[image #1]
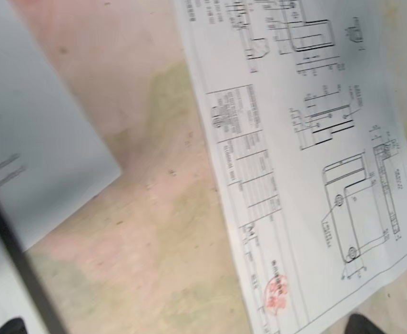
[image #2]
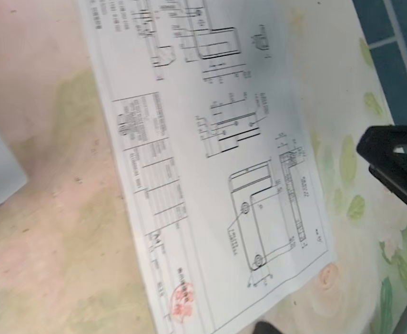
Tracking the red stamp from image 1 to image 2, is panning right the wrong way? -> yes
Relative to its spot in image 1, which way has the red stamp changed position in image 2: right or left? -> left
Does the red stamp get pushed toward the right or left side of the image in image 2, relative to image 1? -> left
